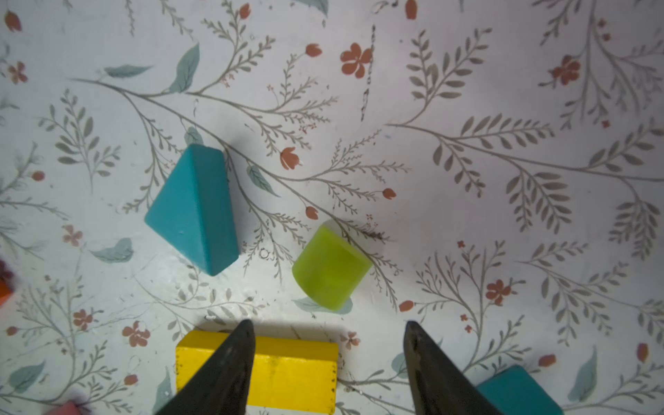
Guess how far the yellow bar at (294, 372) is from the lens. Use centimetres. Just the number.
12.5

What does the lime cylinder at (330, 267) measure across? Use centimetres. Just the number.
3.2

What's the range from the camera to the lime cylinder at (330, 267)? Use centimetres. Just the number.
11.7

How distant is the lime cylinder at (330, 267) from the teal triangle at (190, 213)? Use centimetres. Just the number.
7.0

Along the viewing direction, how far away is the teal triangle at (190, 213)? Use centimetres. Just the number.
10.7

